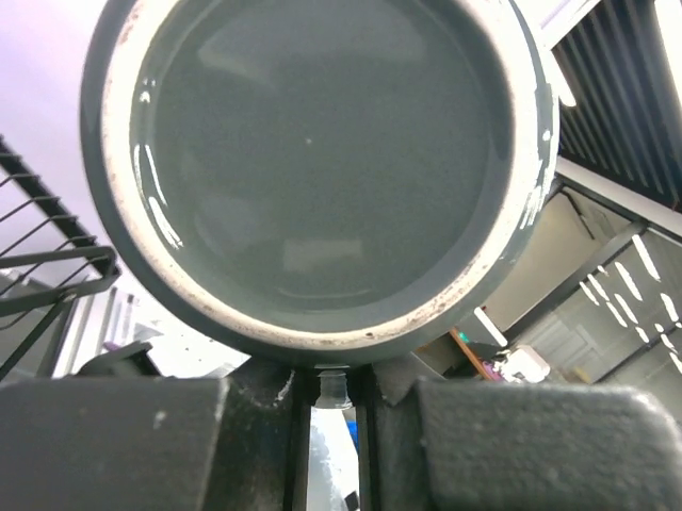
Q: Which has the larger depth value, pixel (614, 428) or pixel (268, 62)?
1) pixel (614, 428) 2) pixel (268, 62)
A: 2)
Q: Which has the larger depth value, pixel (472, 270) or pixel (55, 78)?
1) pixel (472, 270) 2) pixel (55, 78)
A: 2)
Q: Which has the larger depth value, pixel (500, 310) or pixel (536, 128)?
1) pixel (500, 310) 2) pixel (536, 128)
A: 1)
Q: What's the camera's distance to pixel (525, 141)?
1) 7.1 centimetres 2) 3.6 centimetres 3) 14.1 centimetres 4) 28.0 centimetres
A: 1)
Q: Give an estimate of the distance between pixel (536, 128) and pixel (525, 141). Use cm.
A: 0.3 centimetres.
